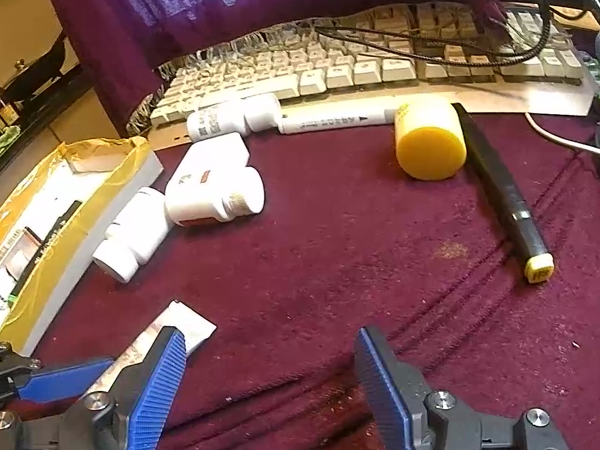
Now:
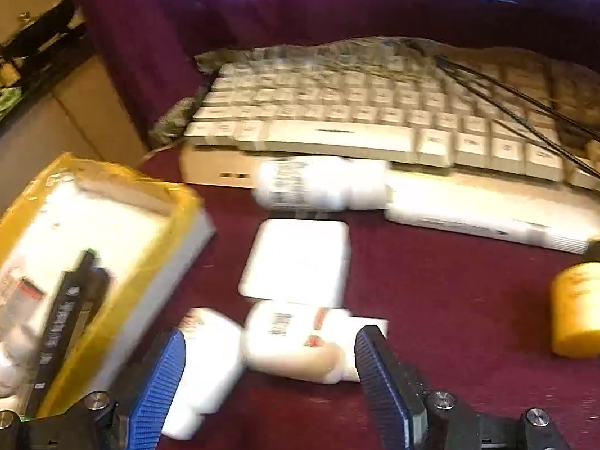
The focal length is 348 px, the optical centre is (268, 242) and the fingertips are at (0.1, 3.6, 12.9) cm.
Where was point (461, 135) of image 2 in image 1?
[331, 67]
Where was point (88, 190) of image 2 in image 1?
[79, 172]
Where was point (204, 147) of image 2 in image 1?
[163, 125]
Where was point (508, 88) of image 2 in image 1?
[375, 31]
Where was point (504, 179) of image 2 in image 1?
[371, 89]
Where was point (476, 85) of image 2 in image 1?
[348, 36]
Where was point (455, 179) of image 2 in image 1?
[331, 99]
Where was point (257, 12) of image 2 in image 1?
[194, 25]
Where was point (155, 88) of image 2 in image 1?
[127, 90]
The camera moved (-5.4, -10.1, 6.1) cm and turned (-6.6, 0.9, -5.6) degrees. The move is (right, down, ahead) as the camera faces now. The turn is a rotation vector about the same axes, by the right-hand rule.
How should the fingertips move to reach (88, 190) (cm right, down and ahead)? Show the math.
Same point in image 1: (79, 172)
Lens distortion: too large to triangulate
Depth ≈ 29.7 cm
Right of the camera ≈ -17.2 cm
Down from the camera ≈ -4.9 cm
Offset = (right, down, depth) - fingertips = (-17.2, -4.9, 29.7) - (0.1, 3.6, 12.9) = (-17.3, -8.5, 16.8) cm
Is that point where the fingertips would close? no
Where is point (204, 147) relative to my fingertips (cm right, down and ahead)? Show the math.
Same point in image 1: (163, 125)
Lens distortion: too large to triangulate
Depth ≈ 28.0 cm
Right of the camera ≈ -5.3 cm
Down from the camera ≈ -8.0 cm
Offset = (right, down, depth) - fingertips = (-5.3, -8.0, 28.0) - (0.1, 3.6, 12.9) = (-5.4, -11.6, 15.1) cm
Is that point where the fingertips would close? no
